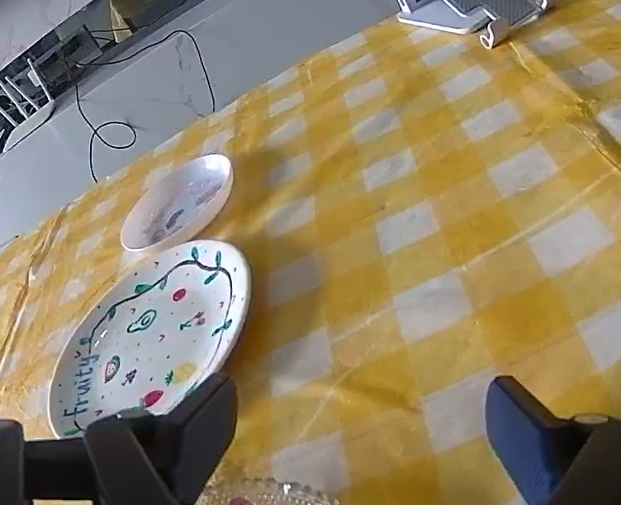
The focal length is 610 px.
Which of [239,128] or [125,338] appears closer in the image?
[125,338]

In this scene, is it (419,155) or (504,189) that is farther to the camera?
(419,155)

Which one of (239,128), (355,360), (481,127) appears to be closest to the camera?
(355,360)

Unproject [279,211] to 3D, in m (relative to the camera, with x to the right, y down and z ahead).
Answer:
(-0.018, -0.024, 0.363)

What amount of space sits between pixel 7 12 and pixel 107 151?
54.8 centimetres

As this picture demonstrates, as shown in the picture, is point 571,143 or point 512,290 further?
point 571,143

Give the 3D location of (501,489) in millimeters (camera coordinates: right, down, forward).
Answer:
(58, 73, 175)

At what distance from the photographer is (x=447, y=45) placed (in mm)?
414

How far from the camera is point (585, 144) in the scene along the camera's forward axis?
10.45 inches

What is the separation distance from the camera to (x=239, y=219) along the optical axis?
14.97 inches

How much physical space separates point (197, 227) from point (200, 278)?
0.06m

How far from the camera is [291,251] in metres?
0.33

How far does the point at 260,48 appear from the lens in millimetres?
1462

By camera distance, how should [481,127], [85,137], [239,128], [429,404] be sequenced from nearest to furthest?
[429,404], [481,127], [239,128], [85,137]

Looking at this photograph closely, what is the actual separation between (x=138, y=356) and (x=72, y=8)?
1577 millimetres

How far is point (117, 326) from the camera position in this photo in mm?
354

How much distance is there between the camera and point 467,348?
223 mm

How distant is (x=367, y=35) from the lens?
505 mm

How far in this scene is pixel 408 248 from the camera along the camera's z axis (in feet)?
0.92

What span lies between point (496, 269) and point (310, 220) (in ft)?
0.41

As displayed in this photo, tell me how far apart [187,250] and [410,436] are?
0.649ft

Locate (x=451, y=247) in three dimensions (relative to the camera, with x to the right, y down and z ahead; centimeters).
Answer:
(6.2, -0.2, 26.7)

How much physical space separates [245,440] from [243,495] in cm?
3.0
